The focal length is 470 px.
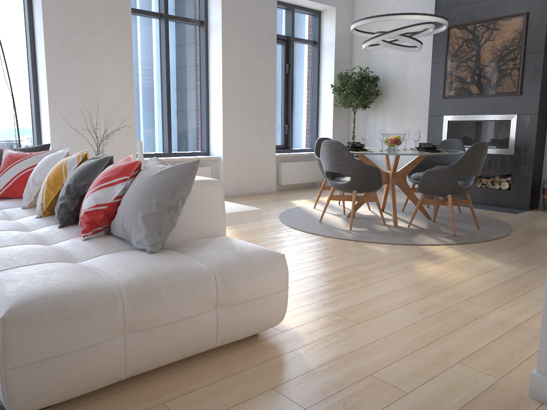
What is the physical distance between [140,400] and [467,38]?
6.29 meters

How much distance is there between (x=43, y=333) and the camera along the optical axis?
156 centimetres

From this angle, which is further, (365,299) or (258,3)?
(258,3)

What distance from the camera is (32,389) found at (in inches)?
61.6

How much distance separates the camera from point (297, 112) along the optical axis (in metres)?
8.22

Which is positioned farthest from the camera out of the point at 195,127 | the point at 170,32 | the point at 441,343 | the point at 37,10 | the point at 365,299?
the point at 195,127

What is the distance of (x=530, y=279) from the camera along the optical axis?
321cm

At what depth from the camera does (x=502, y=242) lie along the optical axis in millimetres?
4292

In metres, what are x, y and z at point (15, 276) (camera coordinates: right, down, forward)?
(-0.99, 0.27, 1.81)

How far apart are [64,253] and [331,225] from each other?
3175 mm

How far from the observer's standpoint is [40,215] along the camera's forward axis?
9.71ft

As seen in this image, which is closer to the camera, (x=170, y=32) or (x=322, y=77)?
(x=170, y=32)

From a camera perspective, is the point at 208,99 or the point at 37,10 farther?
the point at 208,99

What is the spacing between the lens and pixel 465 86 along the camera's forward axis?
6.45 meters

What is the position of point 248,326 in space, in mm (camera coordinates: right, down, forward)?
(-113, 553, 2154)

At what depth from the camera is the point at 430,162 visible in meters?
5.94

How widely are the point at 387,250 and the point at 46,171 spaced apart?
269cm

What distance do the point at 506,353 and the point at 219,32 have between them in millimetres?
5630

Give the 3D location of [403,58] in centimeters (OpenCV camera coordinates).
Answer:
(206, -233, 752)

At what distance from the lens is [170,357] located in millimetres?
1917

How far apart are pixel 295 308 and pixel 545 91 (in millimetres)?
4967

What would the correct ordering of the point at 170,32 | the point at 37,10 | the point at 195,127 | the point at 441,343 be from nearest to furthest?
the point at 441,343 → the point at 37,10 → the point at 170,32 → the point at 195,127

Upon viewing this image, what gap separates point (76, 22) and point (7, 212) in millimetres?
2969
